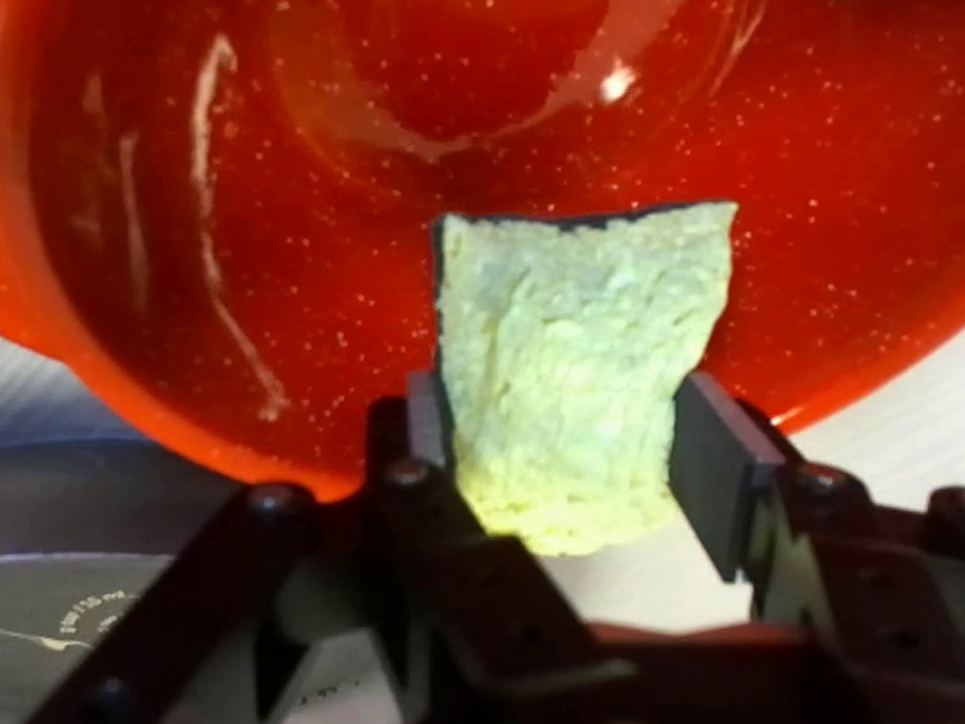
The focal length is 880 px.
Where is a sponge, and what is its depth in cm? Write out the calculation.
Position in the image: (579, 300)
Opposite edges: (585, 218), (588, 552)
Size in pixels = sqrt((588 - 585)^2 + (552 - 218)^2) = 334 px
Real size: about 6.3 cm
Distance = focal length * real size / size in pixels = 880 * 6.3 / 334 = 16.6 cm
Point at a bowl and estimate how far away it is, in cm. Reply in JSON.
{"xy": [297, 72], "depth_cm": 16.8}
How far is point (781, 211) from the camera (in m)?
0.176
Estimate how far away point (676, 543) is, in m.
0.345
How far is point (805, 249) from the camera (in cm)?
17.6
